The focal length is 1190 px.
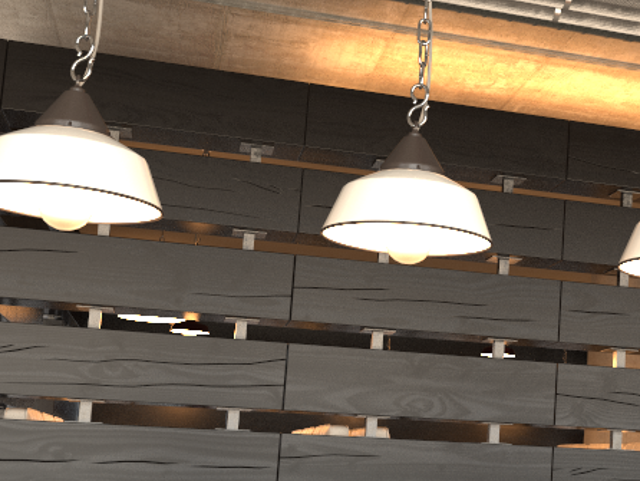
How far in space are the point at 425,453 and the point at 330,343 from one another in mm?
5877

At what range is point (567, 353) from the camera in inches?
447

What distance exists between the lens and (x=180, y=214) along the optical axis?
17.5ft

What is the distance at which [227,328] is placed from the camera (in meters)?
11.0

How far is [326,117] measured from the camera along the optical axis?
5465mm

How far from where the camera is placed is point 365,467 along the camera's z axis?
5.22 meters

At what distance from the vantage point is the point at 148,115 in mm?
5376

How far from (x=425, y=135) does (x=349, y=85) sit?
122 cm

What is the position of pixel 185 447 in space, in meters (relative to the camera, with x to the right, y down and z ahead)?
(-0.53, 0.86, 5.16)

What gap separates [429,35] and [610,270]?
10.7 feet

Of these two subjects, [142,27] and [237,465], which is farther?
[142,27]

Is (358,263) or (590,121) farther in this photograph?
(590,121)

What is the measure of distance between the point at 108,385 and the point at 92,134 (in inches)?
114

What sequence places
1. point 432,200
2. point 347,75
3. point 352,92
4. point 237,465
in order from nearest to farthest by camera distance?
point 432,200
point 237,465
point 352,92
point 347,75

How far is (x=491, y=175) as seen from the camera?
5.62 metres

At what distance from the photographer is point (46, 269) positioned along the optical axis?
5222 millimetres

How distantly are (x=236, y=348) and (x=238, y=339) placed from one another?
38 millimetres

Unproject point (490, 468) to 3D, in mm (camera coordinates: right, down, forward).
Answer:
(759, 1021, 5275)

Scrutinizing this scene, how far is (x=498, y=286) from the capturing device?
5.42 meters

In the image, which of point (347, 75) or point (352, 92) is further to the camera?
point (347, 75)

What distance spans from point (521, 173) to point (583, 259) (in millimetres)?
496

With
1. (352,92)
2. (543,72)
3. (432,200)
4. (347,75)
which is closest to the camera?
(432,200)

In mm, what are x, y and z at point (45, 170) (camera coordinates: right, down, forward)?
(-474, -122, 2322)
